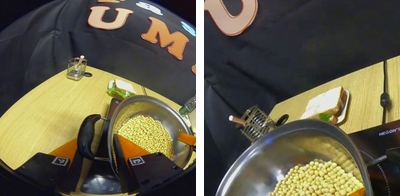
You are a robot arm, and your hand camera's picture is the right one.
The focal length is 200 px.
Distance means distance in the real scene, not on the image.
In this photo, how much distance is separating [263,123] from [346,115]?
0.228 meters

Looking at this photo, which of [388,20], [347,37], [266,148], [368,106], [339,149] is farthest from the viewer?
[347,37]

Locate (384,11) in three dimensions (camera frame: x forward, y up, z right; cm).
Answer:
(44.4, 27.6, 19.9)

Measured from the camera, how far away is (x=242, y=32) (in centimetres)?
61.9

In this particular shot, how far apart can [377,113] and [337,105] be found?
8.2 cm

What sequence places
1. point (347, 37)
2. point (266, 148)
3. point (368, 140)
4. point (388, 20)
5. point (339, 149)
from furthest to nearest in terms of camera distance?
point (347, 37) > point (388, 20) > point (266, 148) > point (368, 140) > point (339, 149)

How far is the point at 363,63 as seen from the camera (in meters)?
0.560

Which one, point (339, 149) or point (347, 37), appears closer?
point (339, 149)

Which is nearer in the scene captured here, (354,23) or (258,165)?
(258,165)

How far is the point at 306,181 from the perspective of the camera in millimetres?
214

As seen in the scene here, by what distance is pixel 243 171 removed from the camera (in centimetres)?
25.7

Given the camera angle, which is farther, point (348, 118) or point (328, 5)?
point (328, 5)

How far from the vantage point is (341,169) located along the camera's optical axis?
193mm

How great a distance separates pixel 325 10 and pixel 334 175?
1.596 feet

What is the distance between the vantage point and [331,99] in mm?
409

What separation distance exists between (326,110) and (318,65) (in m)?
0.282

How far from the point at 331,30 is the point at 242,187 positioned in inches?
19.40

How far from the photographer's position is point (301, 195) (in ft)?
0.657

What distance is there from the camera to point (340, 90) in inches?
16.72

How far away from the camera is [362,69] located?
538 mm

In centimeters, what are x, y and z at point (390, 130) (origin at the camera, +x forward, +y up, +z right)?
(21.6, -4.7, 10.8)

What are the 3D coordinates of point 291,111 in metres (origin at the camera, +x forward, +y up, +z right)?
(0.596, -0.044, -0.034)

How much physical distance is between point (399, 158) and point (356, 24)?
486mm
